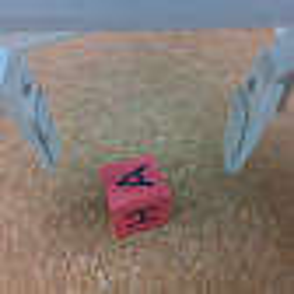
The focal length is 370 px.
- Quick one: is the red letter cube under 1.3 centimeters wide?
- no
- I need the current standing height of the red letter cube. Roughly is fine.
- 4 centimeters
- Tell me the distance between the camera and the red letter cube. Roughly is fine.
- 21 centimeters
